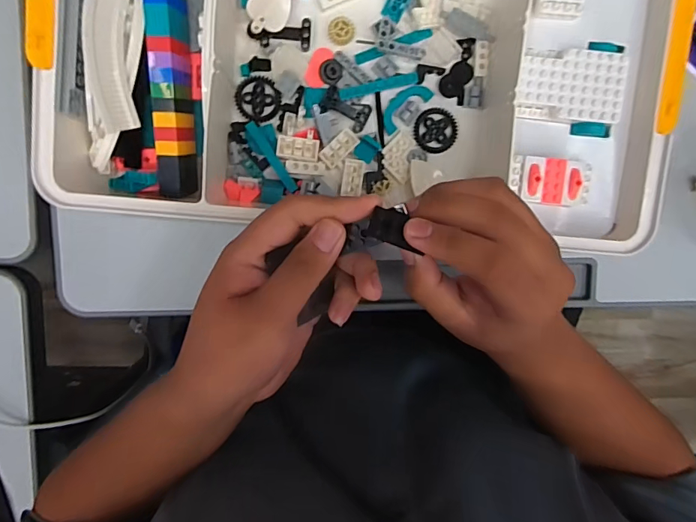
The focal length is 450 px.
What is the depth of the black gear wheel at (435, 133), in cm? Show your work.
Opposite edges: (435, 107), (435, 154)
Actual size ≈ 3.8 cm
Size in the image = 154 − 107 = 47 px
Distance = focal length × actual size / size in the image = 450 × 3.8 / 47 = 36.4 cm
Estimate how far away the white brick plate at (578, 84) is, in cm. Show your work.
Opposite edges: (516, 85), (626, 85)
Actual size ≈ 7.9 cm
Size in the image = 626 − 516 = 110 px
Distance = focal length × actual size / size in the image = 450 × 7.9 / 110 = 32.3 cm
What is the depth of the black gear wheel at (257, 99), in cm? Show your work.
Opposite edges: (257, 75), (257, 123)
Actual size ≈ 3.8 cm
Size in the image = 123 − 75 = 48 px
Distance = focal length × actual size / size in the image = 450 × 3.8 / 48 = 35.6 cm
